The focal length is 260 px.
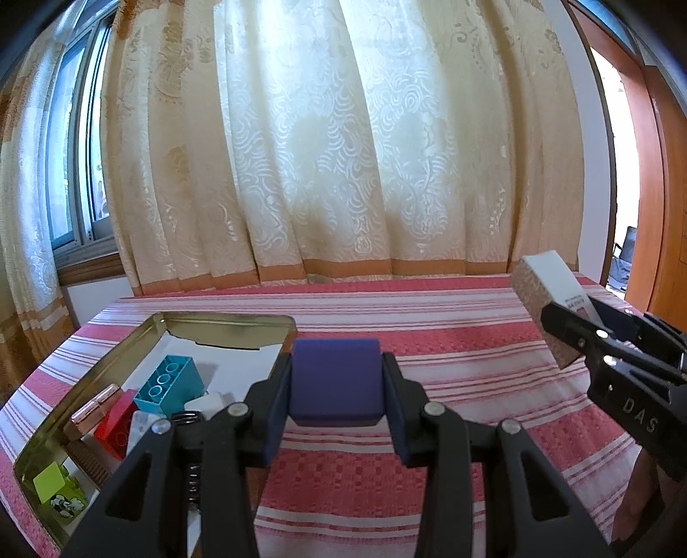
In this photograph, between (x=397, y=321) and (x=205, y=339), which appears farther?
(x=397, y=321)

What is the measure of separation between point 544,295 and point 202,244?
0.51 metres

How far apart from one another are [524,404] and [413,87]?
464 mm

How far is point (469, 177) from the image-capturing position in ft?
1.32

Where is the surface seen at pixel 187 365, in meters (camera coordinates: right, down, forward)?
(-0.131, 0.063, 0.198)

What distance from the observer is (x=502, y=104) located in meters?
0.31

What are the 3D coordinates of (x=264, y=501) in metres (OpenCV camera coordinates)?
(-0.048, 0.138, 0.129)

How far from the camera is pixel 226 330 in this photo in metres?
0.28

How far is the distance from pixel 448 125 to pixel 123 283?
816 millimetres

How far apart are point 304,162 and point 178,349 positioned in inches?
13.87

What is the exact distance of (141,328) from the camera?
0.25m

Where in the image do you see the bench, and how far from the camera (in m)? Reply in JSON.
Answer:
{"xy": [430, 334], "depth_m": 0.303}

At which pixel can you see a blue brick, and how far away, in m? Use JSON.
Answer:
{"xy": [169, 382], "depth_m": 0.179}

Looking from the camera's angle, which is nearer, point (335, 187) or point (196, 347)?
point (196, 347)

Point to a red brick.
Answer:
[117,423]

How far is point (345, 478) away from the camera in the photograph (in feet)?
0.48

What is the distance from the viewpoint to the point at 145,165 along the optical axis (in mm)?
357

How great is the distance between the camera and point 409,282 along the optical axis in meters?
0.46

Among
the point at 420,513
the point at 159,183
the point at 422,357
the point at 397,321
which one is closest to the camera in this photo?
the point at 420,513

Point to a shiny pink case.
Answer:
(92,412)

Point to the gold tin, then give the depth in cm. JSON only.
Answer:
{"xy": [142, 334], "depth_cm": 25.1}

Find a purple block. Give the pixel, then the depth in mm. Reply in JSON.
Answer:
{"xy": [334, 380], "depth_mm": 104}

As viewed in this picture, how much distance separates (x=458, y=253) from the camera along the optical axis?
1.503 feet
